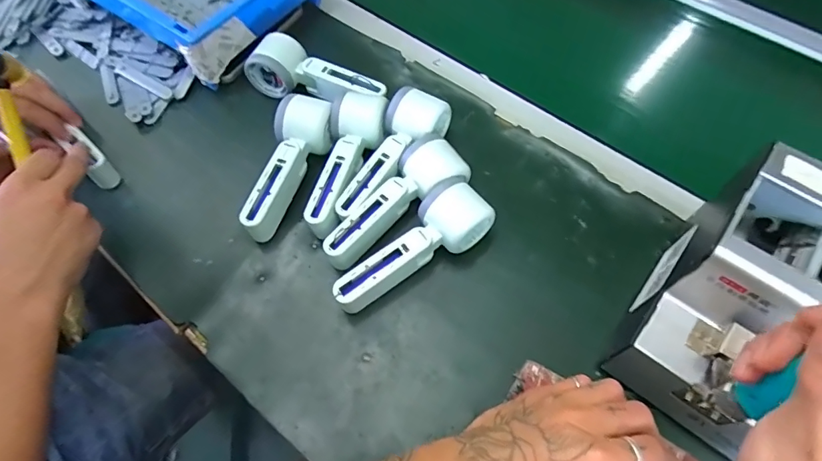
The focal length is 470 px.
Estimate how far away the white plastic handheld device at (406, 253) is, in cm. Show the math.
Edge pixels: (345, 312), (481, 197)
Physical size ~ 16.9 cm
Apparent size = sqrt((481 - 345)**2 + (312 - 197)**2) = 178 px
Distance = focal length * physical size / apparent size = 470 * 16.9 / 178 = 44.6 cm
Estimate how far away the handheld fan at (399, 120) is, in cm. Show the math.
Edge pixels: (412, 87), (343, 218)
Physical size ~ 15.3 cm
Apparent size = sqrt((412 - 343)**2 + (218 - 87)**2) = 148 px
Distance = focal length * physical size / apparent size = 470 * 15.3 / 148 = 48.6 cm
